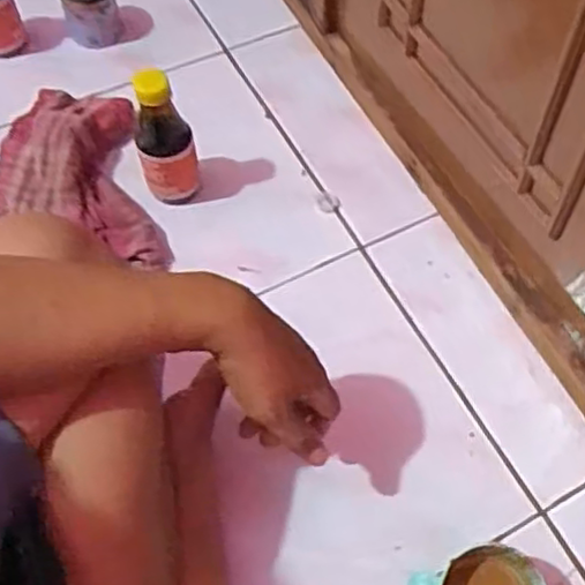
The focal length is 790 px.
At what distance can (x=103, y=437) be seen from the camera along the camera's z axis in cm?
51.0

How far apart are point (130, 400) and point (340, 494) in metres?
0.221

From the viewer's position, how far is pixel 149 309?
0.490 m

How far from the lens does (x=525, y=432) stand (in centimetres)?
68.1

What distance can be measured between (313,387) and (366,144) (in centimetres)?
41.9

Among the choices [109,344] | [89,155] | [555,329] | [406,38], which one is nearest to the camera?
[109,344]

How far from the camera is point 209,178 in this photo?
84.0 cm

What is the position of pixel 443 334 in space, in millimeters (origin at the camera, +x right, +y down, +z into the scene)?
(144, 40, 740)

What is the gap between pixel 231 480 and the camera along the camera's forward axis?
63.1cm

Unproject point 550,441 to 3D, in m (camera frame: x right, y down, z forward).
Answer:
(0.229, 0.132, 0.675)

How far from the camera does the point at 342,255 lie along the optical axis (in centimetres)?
77.7

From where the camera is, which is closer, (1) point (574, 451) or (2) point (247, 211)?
(1) point (574, 451)

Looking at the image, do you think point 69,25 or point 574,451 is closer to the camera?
point 574,451

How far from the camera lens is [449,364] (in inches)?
28.48

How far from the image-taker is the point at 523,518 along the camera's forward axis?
2.071 ft

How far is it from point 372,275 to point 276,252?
9.8cm

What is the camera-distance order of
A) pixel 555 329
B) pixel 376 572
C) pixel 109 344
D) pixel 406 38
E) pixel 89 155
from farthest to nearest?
1. pixel 89 155
2. pixel 406 38
3. pixel 555 329
4. pixel 376 572
5. pixel 109 344

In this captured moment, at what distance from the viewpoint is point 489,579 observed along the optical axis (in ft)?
1.824

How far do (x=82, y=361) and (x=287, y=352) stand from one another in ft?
0.429

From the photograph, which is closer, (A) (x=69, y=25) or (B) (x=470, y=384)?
(B) (x=470, y=384)

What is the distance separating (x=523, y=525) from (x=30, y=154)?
23.78 inches

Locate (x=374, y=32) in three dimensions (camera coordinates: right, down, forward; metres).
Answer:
(0.094, -0.296, 0.906)

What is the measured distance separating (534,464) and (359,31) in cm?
53.6
